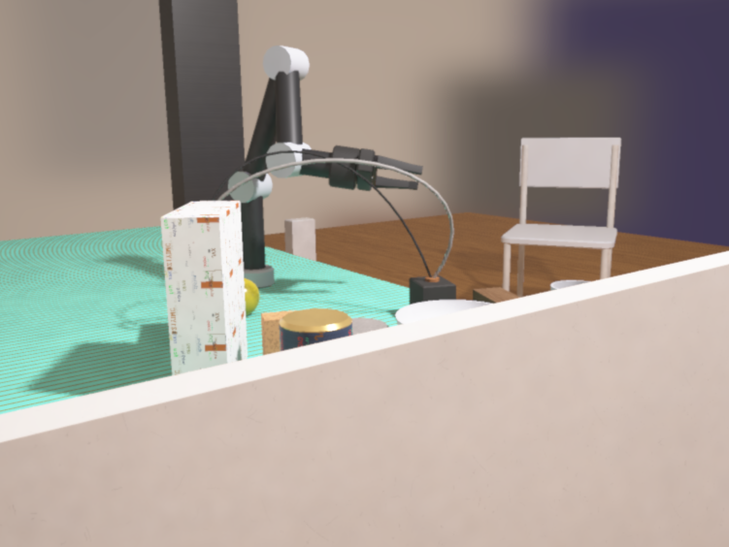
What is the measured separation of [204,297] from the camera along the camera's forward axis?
28.07 inches

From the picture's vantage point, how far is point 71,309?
3.711 ft

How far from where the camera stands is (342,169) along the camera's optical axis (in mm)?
1082

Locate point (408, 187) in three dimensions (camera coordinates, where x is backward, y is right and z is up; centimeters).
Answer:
(-115.3, 7.6, 14.9)

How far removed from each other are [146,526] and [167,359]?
706 mm

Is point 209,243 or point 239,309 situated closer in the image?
point 209,243

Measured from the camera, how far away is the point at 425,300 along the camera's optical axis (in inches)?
39.83

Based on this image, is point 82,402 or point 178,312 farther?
point 178,312

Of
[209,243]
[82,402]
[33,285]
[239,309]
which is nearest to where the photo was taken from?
[82,402]

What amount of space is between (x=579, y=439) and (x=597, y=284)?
3.10 inches

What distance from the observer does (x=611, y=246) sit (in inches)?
101.90

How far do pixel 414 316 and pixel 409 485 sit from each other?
0.68m

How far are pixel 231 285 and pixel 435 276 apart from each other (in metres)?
0.38

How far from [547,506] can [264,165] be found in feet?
3.25

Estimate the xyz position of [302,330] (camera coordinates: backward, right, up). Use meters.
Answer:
(-0.641, -0.060, -0.055)

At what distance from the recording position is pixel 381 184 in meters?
1.16

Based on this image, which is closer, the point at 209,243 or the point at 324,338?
the point at 324,338

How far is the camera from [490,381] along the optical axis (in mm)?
286

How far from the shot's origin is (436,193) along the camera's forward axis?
969 mm

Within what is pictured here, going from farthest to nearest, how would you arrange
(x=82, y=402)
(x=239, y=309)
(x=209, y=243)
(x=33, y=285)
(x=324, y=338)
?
1. (x=33, y=285)
2. (x=239, y=309)
3. (x=209, y=243)
4. (x=324, y=338)
5. (x=82, y=402)

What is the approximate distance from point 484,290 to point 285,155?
38.7 cm

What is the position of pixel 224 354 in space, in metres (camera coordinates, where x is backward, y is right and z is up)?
(-0.728, -0.153, -0.088)

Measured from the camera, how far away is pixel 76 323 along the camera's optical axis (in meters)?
1.05
